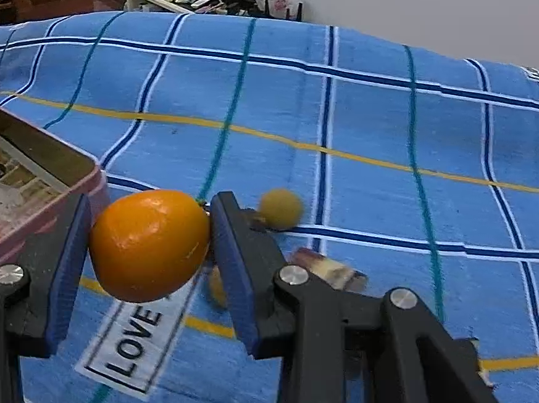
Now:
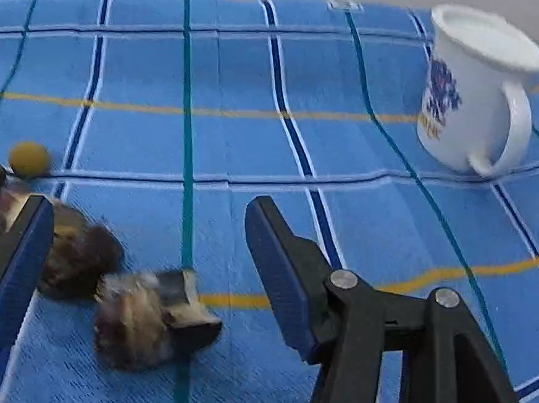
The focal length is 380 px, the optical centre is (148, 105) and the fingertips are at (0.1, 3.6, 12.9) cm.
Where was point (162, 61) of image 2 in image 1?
[389, 113]
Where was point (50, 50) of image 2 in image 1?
[273, 83]
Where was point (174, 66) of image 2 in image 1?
[399, 120]
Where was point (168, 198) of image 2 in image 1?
[417, 262]
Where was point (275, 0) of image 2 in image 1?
[481, 63]
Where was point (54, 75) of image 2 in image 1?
[279, 112]
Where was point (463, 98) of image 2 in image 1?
out of view
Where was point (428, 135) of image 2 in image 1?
out of view
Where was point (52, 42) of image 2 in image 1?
[275, 75]
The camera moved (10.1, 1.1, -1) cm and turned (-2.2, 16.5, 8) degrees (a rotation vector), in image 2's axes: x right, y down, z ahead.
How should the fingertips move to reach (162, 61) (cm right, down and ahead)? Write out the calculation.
Match in image 1: (389, 113)
Lens distortion: too large to triangulate
Estimated depth ≈ 32.0 cm
Right of the camera = (x - centre x) × depth / focal length = (162 - 148) × 32.0 / 380 = 1.2 cm
Down from the camera = (y - centre y) × depth / focal length = (61 - 105) × 32.0 / 380 = -3.7 cm
Offset = (right, down, depth) - fingertips = (1.2, -3.7, 32.0) - (0.1, 3.6, 12.9) = (1.1, -7.3, 19.1) cm
If I closed now, would that point be between the fingertips? no
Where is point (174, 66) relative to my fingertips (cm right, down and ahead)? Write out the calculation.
Match in image 1: (399, 120)
Lens distortion: too large to triangulate
Estimated depth ≈ 31.7 cm
Right of the camera = (x - centre x) × depth / focal length = (174 - 148) × 31.7 / 380 = 2.2 cm
Down from the camera = (y - centre y) × depth / focal length = (66 - 105) × 31.7 / 380 = -3.3 cm
Offset = (right, down, depth) - fingertips = (2.2, -3.3, 31.7) - (0.1, 3.6, 12.9) = (2.1, -6.9, 18.8) cm
If I closed now, would that point be between the fingertips? no
